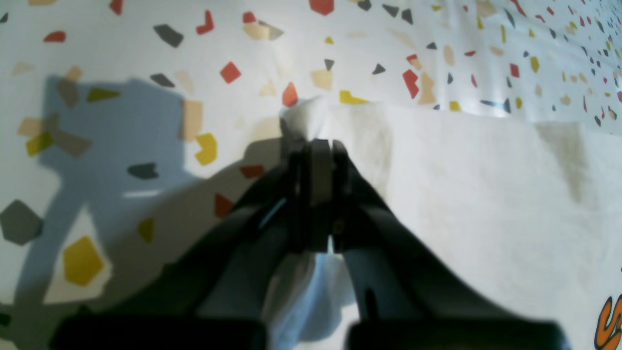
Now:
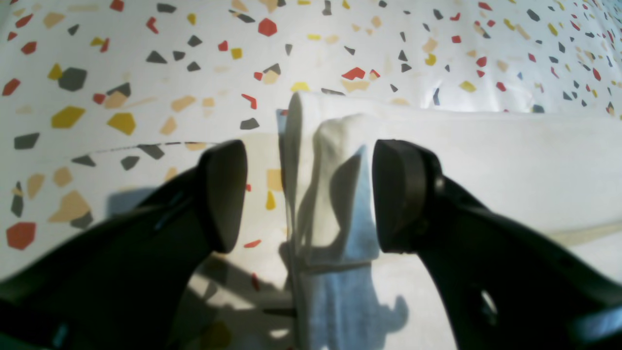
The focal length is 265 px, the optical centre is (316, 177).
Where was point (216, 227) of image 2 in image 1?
on the gripper
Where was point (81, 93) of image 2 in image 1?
out of view
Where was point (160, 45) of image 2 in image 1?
out of view
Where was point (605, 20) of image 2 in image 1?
out of view
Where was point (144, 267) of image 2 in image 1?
on the gripper
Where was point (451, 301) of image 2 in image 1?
on the gripper
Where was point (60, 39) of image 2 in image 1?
out of view
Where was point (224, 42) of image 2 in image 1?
out of view
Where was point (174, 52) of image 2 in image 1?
out of view
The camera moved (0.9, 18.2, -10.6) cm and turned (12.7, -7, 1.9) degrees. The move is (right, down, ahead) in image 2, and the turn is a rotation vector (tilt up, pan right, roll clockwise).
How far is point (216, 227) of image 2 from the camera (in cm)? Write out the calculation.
In image 1: it moves with the camera, so can't triangulate
Depth by eye ≈ 8.2 cm
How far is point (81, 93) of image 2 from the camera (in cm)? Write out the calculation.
In image 1: out of view, so can't triangulate
Depth by eye ≈ 13.5 cm
